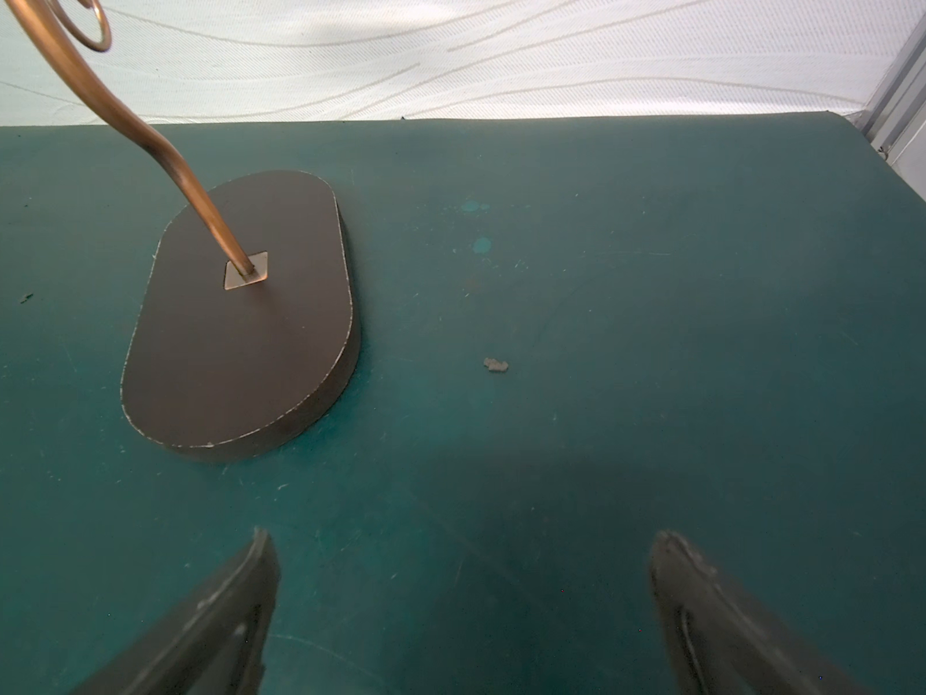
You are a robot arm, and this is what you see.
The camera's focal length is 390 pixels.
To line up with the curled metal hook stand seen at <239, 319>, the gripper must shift left.
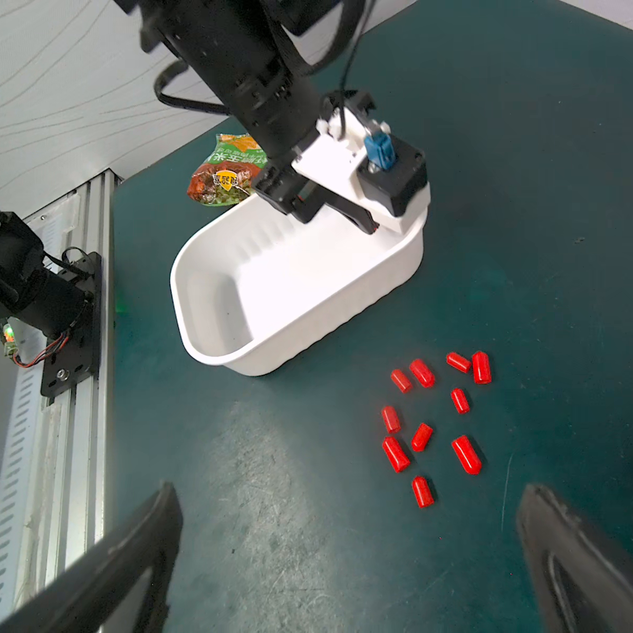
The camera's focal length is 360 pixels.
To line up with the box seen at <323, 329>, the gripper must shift left.
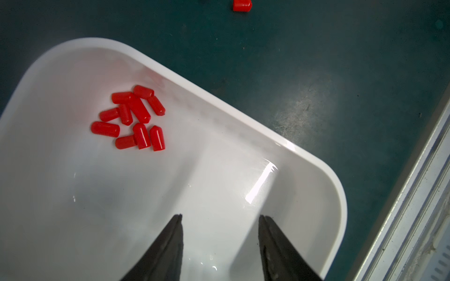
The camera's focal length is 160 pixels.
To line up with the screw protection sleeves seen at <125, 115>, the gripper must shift left.
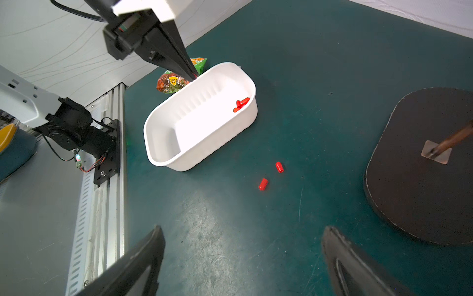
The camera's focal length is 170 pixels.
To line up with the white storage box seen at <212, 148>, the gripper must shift left.
